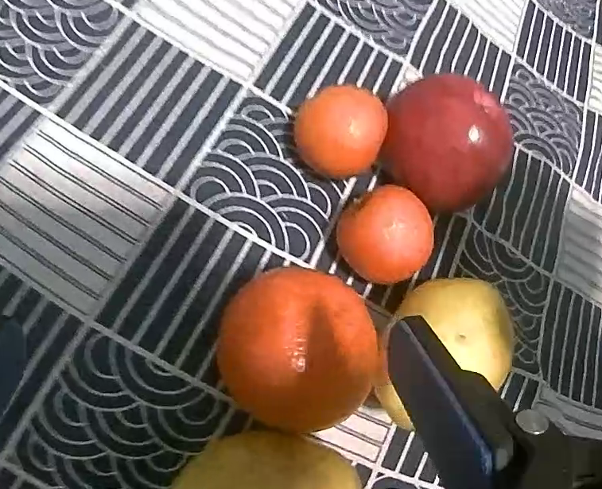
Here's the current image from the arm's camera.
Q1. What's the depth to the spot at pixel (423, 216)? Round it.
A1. Approximately 9 inches

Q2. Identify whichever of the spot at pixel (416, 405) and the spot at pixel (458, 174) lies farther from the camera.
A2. The spot at pixel (458, 174)

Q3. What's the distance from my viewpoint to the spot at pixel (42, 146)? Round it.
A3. Approximately 8 inches

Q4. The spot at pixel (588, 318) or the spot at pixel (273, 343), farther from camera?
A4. The spot at pixel (588, 318)

